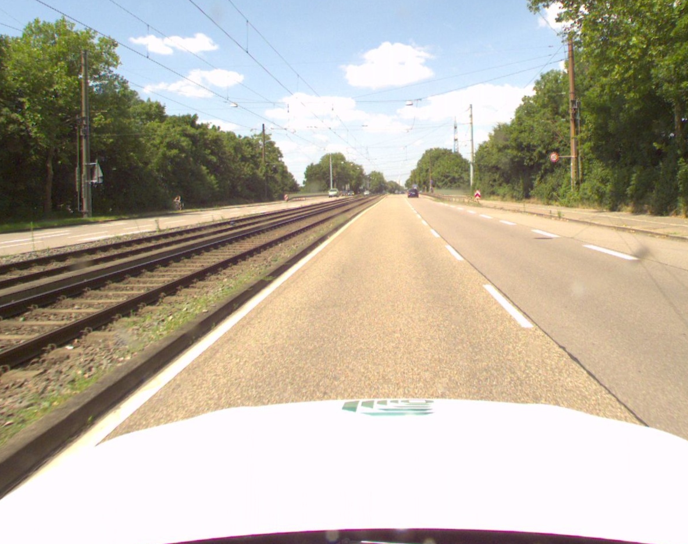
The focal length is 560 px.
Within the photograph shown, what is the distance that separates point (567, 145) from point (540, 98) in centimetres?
741

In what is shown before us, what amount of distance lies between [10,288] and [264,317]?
473cm

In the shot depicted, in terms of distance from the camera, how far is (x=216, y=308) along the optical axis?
23.0 ft

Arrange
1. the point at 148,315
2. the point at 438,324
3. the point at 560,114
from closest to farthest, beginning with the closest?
the point at 438,324 < the point at 148,315 < the point at 560,114

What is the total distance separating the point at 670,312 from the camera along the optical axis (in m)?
6.72

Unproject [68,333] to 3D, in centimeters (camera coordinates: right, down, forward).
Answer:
(-287, 60, 631)

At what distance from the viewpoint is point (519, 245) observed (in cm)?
1448

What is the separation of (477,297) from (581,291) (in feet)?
5.48

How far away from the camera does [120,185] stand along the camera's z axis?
5142 cm

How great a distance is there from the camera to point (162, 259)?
12395 mm

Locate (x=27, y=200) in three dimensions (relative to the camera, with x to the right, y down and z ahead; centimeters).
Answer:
(-2294, -531, 4249)

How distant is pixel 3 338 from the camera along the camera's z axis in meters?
6.65

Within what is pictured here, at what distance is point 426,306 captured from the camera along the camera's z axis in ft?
23.7

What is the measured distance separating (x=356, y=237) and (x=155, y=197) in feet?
140

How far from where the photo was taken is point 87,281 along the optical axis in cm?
1057

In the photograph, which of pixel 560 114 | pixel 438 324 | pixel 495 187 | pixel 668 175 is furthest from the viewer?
pixel 495 187

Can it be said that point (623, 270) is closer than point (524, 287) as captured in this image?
No

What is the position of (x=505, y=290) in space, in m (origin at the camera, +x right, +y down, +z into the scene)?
(2.40, 0.25, 8.30)

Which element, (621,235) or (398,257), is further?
(621,235)

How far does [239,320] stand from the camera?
6.80 meters

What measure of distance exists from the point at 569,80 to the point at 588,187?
8.17m

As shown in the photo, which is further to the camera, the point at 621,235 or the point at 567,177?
the point at 567,177

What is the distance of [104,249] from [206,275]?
687 cm
